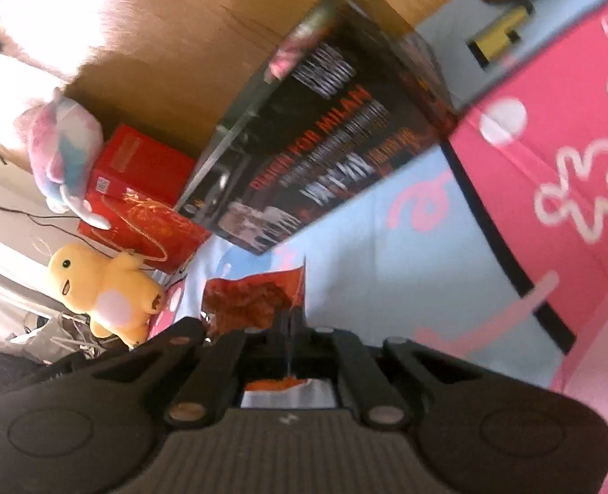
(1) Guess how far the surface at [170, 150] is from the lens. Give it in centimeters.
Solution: It's roughly 45.0 centimeters from the lens.
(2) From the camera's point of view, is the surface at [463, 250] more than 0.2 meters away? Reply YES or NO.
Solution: NO.
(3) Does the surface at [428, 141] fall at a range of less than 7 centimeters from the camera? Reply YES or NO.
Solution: NO.
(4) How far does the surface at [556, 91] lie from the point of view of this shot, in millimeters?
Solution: About 104 millimeters.
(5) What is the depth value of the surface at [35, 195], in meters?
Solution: That's 0.626 meters.
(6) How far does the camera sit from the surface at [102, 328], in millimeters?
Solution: Close to 517 millimeters.
